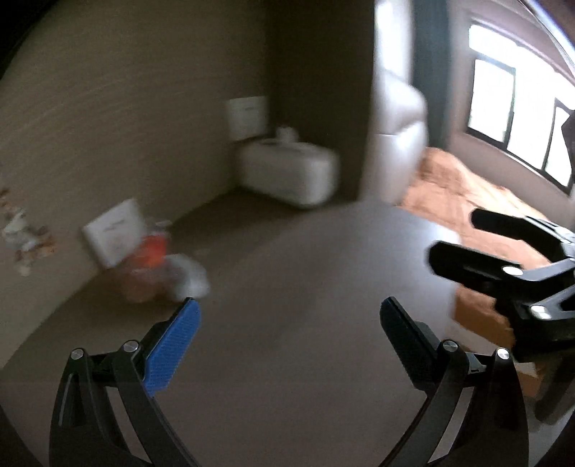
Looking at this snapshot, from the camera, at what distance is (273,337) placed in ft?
0.686

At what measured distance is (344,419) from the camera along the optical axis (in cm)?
14.1

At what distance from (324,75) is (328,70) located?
1.2cm

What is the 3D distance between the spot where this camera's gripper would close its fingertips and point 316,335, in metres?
0.105

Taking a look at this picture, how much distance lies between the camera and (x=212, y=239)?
1.065 feet

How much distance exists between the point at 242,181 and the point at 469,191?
4.903 feet

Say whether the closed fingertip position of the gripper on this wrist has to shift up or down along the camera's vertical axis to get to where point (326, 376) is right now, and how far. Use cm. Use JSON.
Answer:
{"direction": "down", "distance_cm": 9.2}

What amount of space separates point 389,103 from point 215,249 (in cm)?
64.2

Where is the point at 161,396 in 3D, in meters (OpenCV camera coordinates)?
(-0.122, 0.150, 0.147)

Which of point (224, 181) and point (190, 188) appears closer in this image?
point (190, 188)

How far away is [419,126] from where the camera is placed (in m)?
1.192

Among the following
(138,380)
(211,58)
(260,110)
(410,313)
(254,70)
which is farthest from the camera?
(260,110)

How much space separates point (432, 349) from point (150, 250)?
26.5 centimetres

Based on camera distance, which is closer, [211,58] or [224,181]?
[211,58]

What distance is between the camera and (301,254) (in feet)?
0.992

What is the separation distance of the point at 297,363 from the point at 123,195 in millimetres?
320

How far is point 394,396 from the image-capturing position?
151 mm

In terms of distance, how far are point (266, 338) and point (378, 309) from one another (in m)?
0.130

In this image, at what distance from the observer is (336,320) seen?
0.733ft

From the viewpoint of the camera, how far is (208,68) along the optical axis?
0.266 meters

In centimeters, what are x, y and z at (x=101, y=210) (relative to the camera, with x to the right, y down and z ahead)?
(-27.0, -4.2, 23.3)

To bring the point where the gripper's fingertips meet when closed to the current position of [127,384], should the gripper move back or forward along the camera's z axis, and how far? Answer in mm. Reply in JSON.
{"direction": "back", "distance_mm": 88}

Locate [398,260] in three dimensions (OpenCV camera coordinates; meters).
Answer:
(0.160, 0.030, 0.292)

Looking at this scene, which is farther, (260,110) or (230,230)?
(260,110)

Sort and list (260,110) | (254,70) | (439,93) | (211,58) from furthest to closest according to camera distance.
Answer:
(439,93)
(260,110)
(254,70)
(211,58)

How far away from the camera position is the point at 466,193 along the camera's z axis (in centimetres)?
107.6

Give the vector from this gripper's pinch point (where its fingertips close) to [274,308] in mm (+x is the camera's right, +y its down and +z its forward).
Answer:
(-15, 40, 106)
